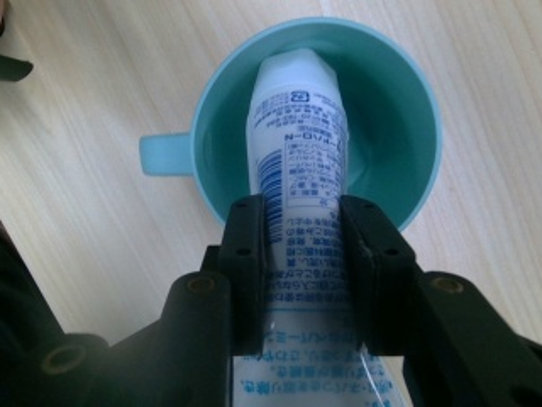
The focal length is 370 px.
**Find the distance between the surface at (88, 150) and the white tube seen at (300, 161). Report lengths in cm.**
about 19.8 cm

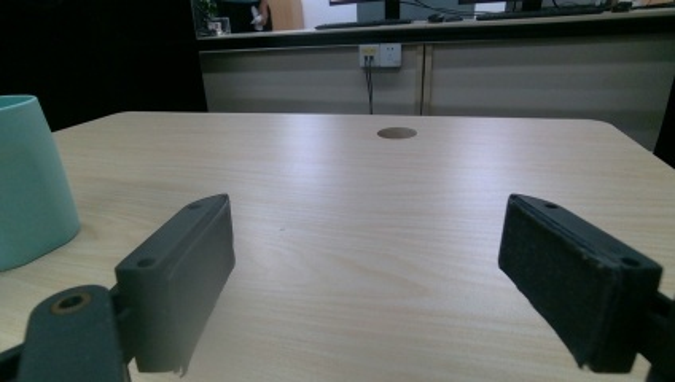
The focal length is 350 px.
**Find the distance between the mug seen at (32, 182) and the surface at (613, 343). Report lengths in cm.**
about 30.3 cm

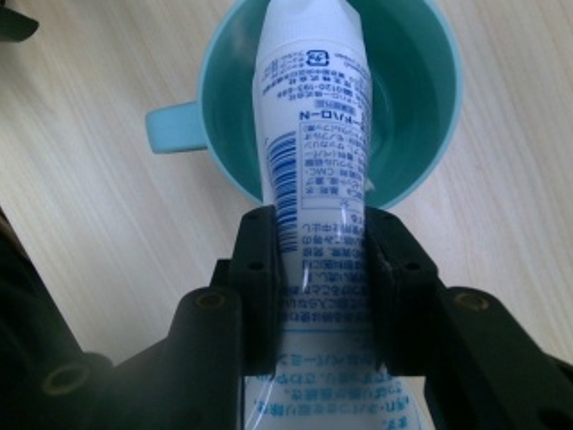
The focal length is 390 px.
**Find the distance between the mug seen at (405, 108) and the surface at (95, 407). Report lengths in cm.**
about 16.2 cm

